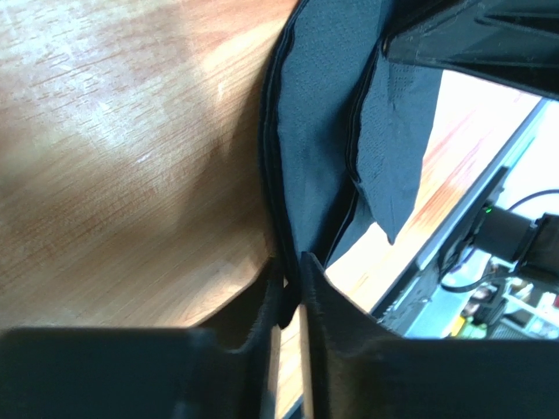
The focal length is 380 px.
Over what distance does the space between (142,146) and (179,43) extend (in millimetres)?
27

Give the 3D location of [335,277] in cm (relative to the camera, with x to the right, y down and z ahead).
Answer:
(3.5, 4.3, 23.4)

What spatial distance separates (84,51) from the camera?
0.263 ft

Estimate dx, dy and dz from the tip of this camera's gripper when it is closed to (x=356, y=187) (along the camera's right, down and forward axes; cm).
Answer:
(3.0, -3.0, 2.1)

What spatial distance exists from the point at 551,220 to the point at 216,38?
1.560ft

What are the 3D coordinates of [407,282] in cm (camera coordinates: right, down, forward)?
(13.5, 7.7, 39.2)

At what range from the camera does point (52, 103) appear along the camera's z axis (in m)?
0.080

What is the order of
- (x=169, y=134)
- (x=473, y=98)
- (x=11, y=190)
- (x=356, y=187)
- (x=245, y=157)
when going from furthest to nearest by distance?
(x=473, y=98) → (x=356, y=187) → (x=245, y=157) → (x=169, y=134) → (x=11, y=190)

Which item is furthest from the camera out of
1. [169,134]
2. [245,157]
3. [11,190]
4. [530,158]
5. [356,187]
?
[530,158]

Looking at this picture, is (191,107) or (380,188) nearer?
(191,107)

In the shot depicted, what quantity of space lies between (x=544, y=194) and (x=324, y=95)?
53.6cm

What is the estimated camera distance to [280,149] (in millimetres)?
133

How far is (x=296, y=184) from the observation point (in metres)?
0.146

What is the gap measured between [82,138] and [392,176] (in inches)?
5.86

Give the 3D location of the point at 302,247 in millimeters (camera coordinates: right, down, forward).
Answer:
(10, 17, 164)

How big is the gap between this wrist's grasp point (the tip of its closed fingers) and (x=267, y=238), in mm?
17

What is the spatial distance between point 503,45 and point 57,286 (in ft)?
0.562

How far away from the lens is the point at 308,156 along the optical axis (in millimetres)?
147

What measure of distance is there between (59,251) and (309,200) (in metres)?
0.092

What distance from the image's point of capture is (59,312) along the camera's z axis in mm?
101

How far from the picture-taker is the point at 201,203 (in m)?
0.123

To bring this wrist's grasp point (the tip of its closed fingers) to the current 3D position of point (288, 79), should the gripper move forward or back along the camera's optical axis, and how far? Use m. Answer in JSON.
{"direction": "back", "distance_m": 0.025}

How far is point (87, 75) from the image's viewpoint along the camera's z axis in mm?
82

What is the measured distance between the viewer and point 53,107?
0.263ft

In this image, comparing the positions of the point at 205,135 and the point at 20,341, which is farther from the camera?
the point at 205,135

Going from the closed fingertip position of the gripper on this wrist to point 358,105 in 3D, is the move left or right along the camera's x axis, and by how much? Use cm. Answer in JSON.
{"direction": "right", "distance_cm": 2.7}

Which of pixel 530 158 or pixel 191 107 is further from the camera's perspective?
pixel 530 158
